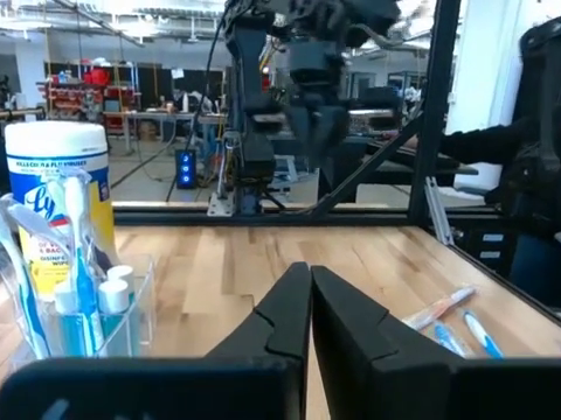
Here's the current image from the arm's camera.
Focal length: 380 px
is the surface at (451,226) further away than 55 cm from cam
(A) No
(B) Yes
(B)
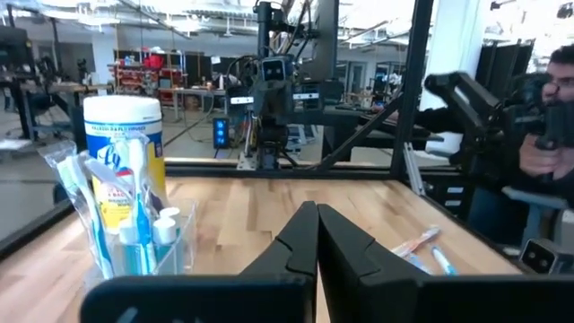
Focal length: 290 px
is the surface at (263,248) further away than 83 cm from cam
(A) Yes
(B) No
(B)
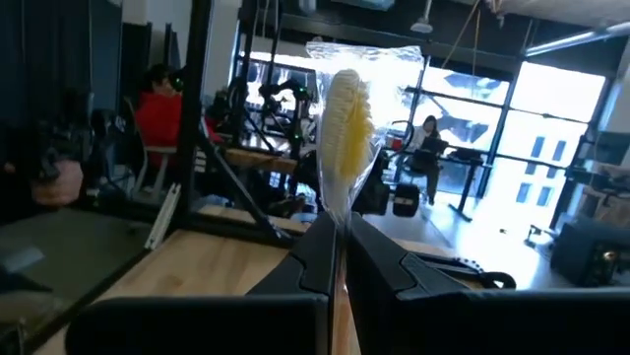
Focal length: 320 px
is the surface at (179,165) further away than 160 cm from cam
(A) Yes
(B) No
(B)
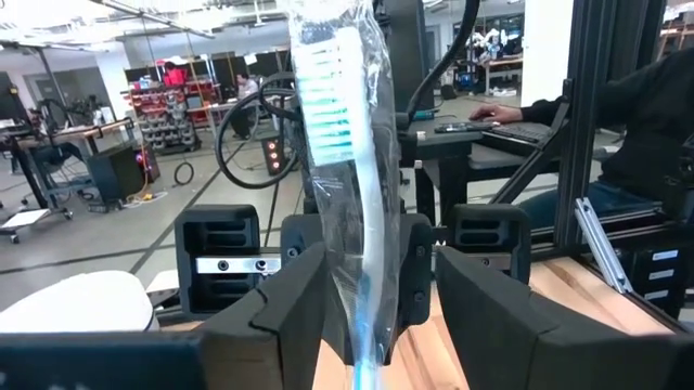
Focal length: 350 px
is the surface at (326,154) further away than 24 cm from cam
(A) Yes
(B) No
(B)
